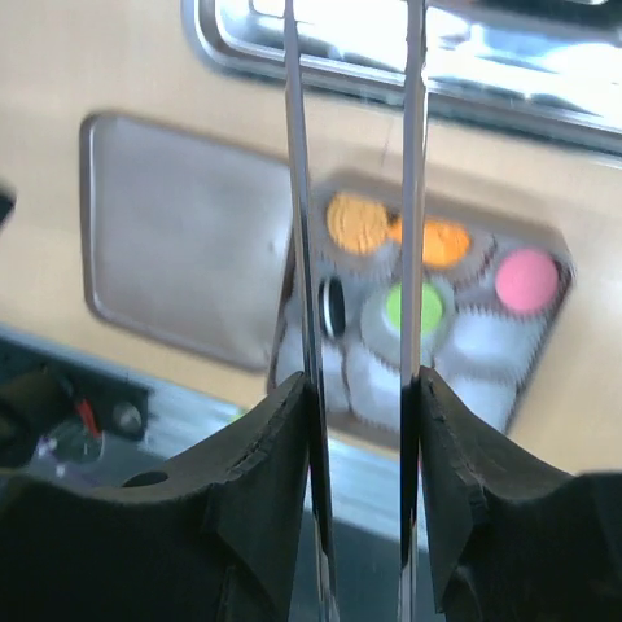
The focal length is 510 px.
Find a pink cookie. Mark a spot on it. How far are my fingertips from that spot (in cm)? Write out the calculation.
Where the fingertips would meet: at (365, 381), depth ≈ 14.9 cm
Pink cookie: at (526, 275), depth ≈ 34.3 cm
Forward = object depth − fingertip depth = 34.3 − 14.9 = 19.4 cm
Right of the fingertips ≈ 10.1 cm
Down from the fingertips ≈ -4.6 cm
Straight-line distance = √(forward² + right² + down²) = √(19.4² + 10.1² + (-4.6)²) = 22.4 cm
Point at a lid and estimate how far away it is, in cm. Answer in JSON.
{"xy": [187, 213], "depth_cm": 40.7}
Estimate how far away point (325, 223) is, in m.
0.370
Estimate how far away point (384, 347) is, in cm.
39.1
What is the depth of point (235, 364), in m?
0.454
